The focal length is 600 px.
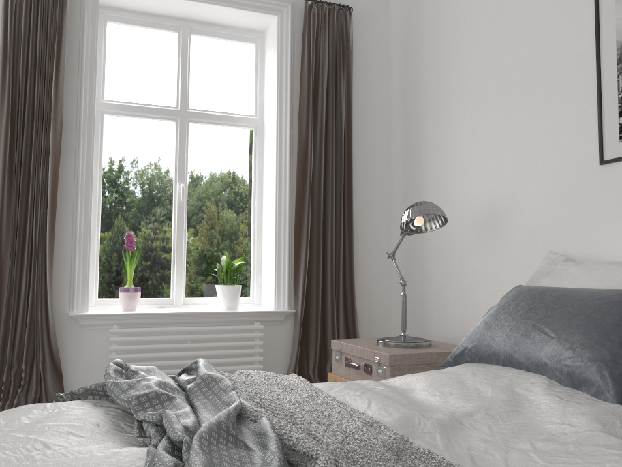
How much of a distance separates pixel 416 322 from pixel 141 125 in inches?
86.0

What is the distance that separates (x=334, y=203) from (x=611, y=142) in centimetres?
179

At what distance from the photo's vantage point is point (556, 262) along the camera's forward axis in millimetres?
2527

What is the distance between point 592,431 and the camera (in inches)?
55.0

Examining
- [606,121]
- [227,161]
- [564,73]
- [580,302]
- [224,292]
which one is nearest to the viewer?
[580,302]

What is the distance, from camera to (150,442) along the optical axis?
1.30 metres

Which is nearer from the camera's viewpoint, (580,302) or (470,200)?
(580,302)

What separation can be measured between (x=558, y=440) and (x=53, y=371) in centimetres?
273

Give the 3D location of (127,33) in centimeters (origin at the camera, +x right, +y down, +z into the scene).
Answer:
(-120, -131, 395)

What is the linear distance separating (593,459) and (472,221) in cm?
222

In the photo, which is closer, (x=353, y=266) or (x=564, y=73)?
(x=564, y=73)

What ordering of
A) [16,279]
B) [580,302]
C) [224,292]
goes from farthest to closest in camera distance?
[224,292] → [16,279] → [580,302]

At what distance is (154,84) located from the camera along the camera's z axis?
3991 millimetres

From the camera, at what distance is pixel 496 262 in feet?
10.2

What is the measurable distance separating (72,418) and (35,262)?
6.33 ft

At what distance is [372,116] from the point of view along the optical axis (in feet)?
13.7

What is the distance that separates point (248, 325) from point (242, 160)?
1.19 meters

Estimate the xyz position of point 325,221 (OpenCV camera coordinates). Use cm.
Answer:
(9, -8, 392)

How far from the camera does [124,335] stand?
11.4 feet

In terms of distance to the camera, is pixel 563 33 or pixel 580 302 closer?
pixel 580 302

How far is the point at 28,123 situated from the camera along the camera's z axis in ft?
10.9

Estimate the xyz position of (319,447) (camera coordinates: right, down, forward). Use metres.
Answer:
(0.01, 0.39, 1.11)

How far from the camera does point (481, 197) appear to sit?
10.7 ft
